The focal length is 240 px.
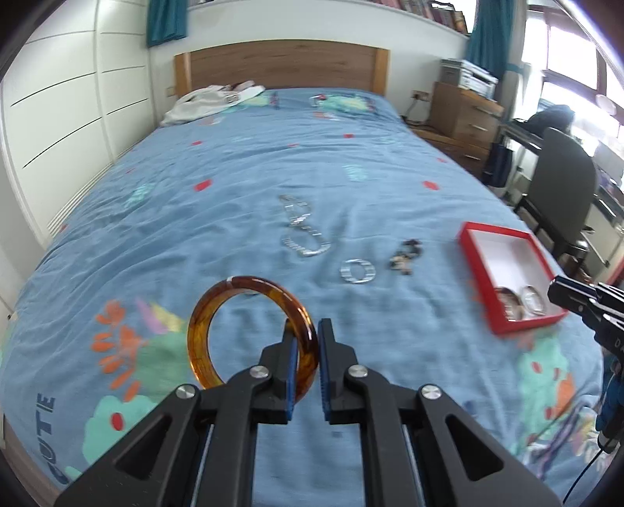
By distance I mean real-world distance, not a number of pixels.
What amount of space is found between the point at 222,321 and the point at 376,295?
0.620ft

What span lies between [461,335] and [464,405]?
90 millimetres

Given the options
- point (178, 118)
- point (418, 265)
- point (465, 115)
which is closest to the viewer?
point (418, 265)

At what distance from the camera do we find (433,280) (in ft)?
1.004

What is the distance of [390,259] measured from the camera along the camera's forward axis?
330 millimetres

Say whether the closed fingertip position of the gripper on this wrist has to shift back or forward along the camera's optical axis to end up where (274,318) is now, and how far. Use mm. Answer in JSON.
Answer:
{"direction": "forward", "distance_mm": 137}

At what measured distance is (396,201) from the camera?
451 millimetres

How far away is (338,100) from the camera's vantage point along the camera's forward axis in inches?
44.52

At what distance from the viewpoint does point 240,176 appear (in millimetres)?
490

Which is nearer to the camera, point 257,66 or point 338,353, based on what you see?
point 338,353

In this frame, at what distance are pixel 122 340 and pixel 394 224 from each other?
17.69 inches

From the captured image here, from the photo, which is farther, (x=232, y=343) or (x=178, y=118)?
(x=178, y=118)

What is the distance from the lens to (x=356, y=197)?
445 mm

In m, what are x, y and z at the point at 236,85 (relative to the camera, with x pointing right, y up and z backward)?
(-0.452, 1.104, -1.140)

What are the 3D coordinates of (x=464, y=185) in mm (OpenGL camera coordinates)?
(458, 227, -572)

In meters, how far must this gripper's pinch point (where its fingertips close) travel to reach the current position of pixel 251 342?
0.140

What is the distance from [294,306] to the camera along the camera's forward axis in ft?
0.360

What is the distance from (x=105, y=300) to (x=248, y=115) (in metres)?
1.061

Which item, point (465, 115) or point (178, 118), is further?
point (465, 115)

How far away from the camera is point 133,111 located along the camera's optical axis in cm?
107.9

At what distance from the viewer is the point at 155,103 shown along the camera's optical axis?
130.9 centimetres

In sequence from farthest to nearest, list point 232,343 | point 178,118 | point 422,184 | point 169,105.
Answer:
point 169,105 → point 178,118 → point 422,184 → point 232,343

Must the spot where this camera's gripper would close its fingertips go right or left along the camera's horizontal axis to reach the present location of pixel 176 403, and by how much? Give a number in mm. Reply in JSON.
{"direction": "left", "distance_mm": 40}

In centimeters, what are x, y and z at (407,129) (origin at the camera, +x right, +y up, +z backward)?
(52.5, 71.1, -106.2)

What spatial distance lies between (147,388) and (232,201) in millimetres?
335

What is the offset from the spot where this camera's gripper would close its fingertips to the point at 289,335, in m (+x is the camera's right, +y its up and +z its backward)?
(-0.008, 0.003, 0.029)

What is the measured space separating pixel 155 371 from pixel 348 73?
74.58 inches
